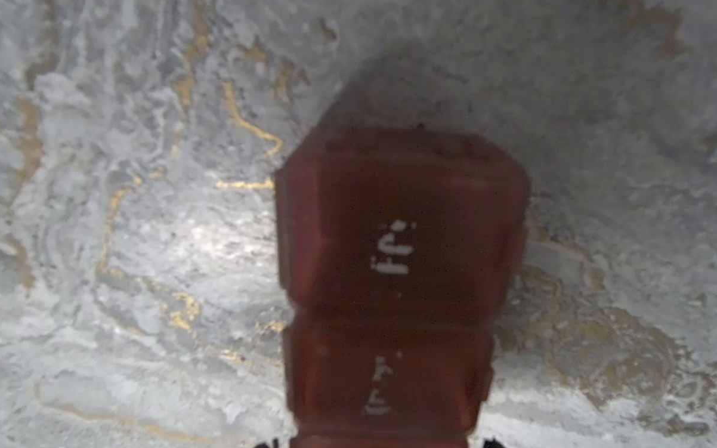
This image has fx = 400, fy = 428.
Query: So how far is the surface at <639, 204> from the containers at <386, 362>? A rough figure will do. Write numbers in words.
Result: six centimetres
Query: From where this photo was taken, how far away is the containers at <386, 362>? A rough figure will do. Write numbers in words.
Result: seven centimetres
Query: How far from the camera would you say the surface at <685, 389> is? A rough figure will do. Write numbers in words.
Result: ten centimetres
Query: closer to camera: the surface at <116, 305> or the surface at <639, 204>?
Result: the surface at <639, 204>
